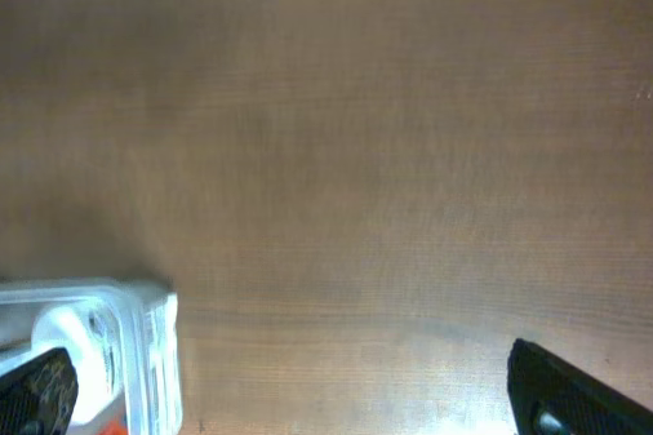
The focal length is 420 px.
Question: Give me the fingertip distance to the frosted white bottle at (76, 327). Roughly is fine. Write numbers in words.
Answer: Sixteen centimetres

